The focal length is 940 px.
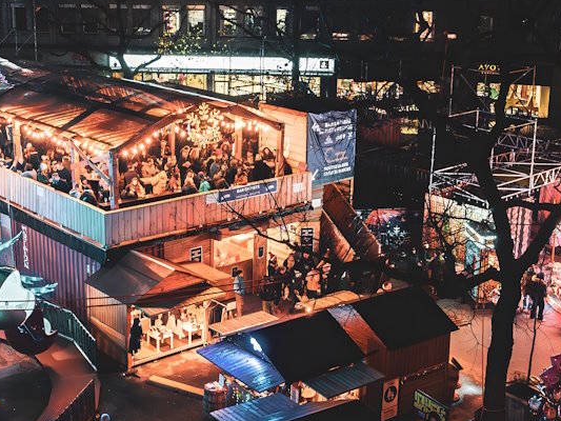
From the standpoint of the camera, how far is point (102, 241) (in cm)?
2277

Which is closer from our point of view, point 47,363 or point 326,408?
point 326,408

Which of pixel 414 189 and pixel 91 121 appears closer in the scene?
pixel 91 121

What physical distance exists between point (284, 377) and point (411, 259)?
10214 millimetres

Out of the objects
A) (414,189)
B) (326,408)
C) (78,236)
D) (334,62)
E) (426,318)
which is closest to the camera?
(326,408)

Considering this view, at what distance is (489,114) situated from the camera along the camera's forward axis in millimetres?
27973

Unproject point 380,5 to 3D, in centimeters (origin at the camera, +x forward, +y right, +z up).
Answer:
(4230, 437, 911)

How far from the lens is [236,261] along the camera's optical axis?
26045 millimetres

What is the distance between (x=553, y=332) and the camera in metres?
24.6

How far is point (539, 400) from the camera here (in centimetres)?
2026

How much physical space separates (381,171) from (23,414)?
1901 cm

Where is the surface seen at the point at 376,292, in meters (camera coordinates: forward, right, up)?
(21.75, 2.12, -1.84)

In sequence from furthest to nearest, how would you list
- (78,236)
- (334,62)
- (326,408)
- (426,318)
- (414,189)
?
1. (334,62)
2. (414,189)
3. (78,236)
4. (426,318)
5. (326,408)

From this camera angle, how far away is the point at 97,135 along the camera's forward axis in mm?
24540

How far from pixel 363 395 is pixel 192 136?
9.59 metres

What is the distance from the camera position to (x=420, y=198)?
31075mm

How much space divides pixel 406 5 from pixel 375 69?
11.0 feet

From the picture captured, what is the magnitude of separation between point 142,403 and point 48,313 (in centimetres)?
351

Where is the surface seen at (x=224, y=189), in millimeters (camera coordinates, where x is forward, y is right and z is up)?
(24372, -1463, 536)

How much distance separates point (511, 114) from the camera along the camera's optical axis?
39.9m

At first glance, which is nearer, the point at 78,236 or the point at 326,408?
the point at 326,408

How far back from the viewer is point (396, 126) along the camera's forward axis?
39087 mm

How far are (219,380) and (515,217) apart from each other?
9.33 meters
